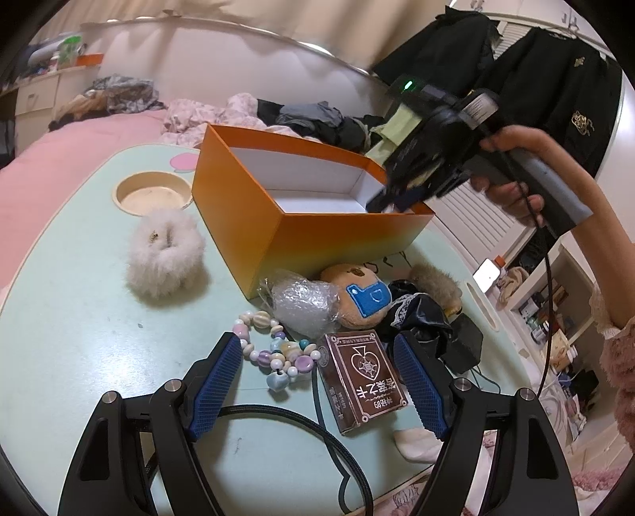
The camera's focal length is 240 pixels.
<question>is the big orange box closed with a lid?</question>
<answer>No, it's open at the top.</answer>
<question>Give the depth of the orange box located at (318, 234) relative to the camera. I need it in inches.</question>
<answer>around 5.5 inches</answer>
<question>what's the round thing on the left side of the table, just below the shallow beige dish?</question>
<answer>It's a fluffy white ring that looks like a furry scrunchie.</answer>
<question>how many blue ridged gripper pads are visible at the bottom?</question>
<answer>There are two blue ridged pads.</answer>
